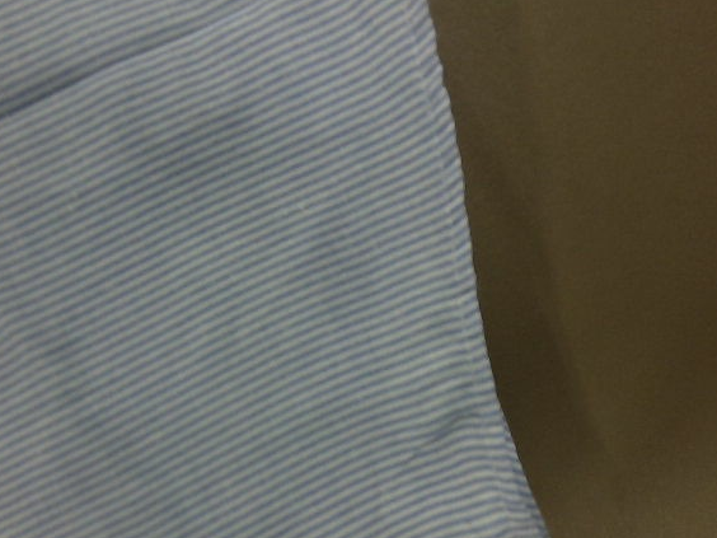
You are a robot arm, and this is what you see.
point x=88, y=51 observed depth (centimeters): 14.2
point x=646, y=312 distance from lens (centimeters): 15.5
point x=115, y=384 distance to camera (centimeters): 14.4
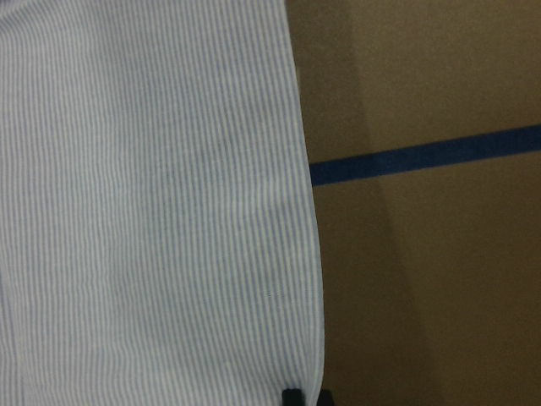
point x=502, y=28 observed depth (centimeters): 15.1
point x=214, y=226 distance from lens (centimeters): 17.2
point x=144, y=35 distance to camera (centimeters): 17.8
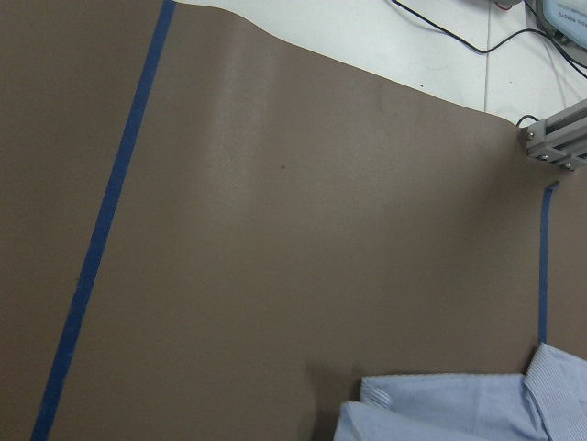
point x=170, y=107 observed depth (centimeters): 33.3
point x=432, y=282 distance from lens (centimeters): 37.4
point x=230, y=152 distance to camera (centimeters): 34.1
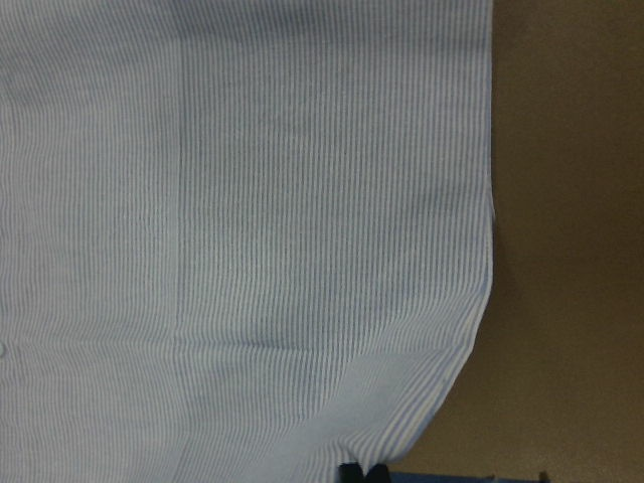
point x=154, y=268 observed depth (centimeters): 24.6
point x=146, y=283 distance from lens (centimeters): 24.7
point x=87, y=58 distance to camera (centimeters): 24.4
